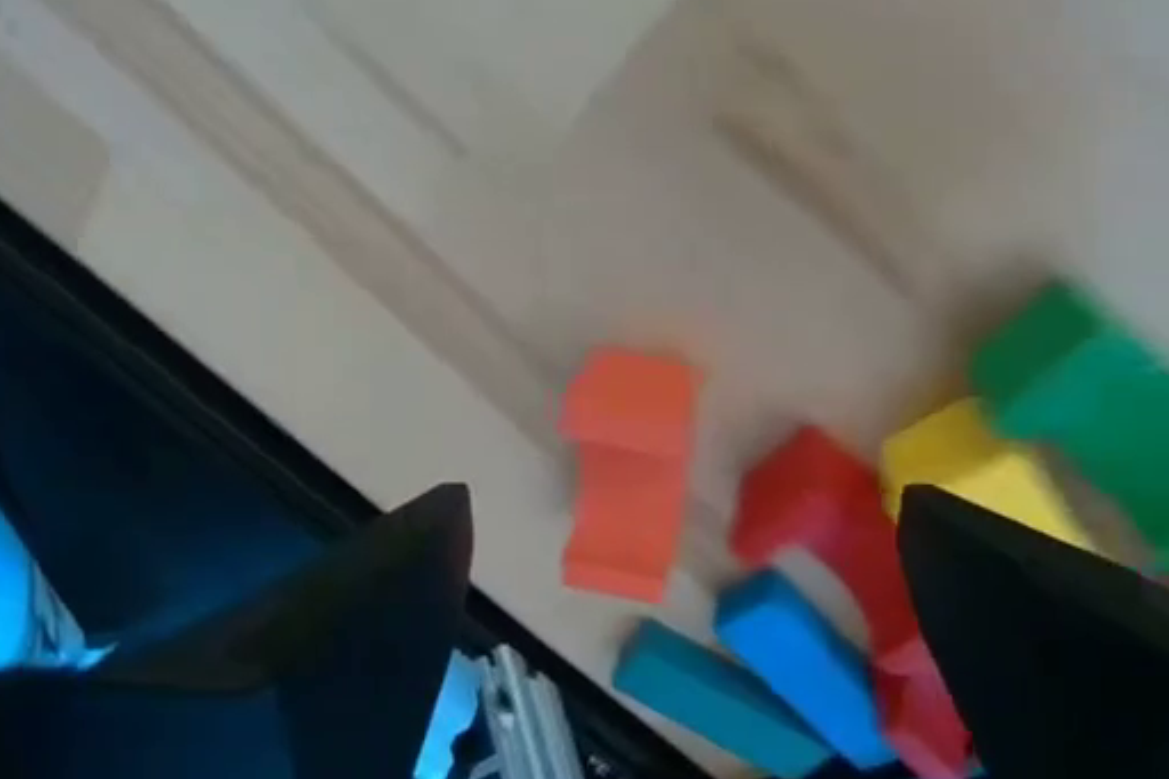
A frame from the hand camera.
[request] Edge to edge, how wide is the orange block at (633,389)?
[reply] About 3.0 centimeters.
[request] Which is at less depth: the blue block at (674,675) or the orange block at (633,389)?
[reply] The orange block.
